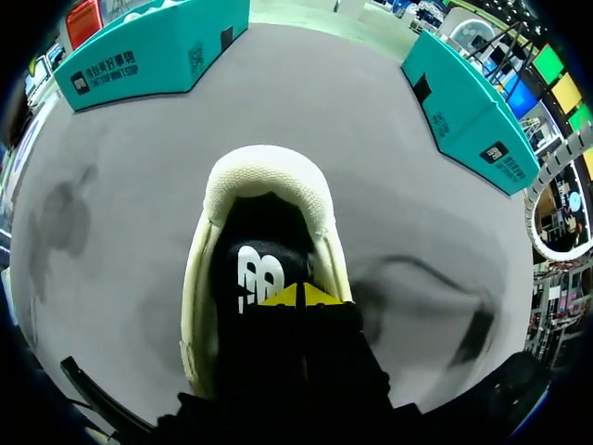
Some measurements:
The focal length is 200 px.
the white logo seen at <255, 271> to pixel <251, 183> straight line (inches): 2.0
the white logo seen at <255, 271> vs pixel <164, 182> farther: pixel <164, 182>
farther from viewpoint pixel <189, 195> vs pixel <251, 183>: pixel <189, 195>
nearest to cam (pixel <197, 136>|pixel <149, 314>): pixel <149, 314>
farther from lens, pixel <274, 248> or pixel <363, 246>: pixel <363, 246>
